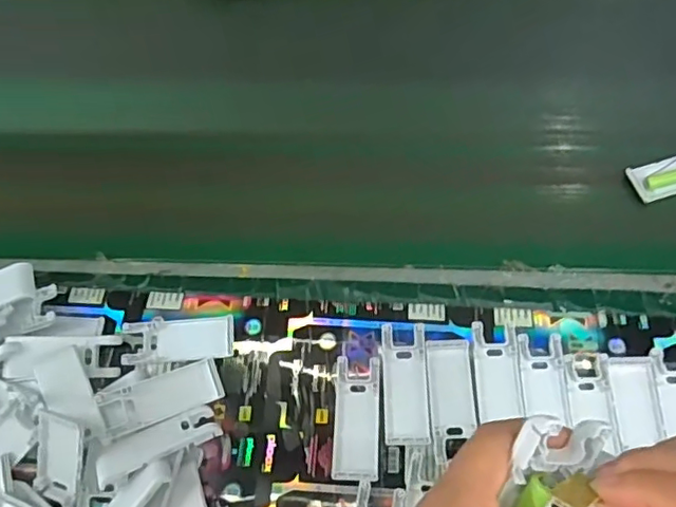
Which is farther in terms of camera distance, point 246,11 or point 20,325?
point 246,11

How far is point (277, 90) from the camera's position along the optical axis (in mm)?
799

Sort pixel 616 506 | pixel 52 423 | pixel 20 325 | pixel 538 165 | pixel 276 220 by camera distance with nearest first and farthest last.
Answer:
pixel 616 506 < pixel 52 423 < pixel 20 325 < pixel 538 165 < pixel 276 220

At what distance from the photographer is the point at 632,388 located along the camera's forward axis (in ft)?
1.700

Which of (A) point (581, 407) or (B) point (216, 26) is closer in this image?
(A) point (581, 407)

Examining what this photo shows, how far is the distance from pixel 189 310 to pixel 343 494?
22.1 centimetres

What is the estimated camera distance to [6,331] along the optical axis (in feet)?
1.762

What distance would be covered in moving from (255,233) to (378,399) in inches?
14.17

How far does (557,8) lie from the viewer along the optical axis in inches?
29.30

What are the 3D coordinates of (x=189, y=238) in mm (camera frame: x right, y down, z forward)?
(-202, -21, 805)

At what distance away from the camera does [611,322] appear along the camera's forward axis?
1.791ft

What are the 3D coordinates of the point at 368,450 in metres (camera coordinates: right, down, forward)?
(0.026, 0.169, 0.508)

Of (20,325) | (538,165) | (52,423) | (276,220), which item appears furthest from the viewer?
(276,220)

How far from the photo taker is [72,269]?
23.54 inches

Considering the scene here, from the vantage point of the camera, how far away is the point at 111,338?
555 mm

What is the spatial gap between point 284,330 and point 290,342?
0.014m

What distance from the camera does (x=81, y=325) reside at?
0.559 metres

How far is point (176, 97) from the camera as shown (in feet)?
2.612

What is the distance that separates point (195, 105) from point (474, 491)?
680mm

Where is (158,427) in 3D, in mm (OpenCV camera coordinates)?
(-158, 153, 521)

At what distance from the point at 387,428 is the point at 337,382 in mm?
60

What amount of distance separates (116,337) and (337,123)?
1.324 ft
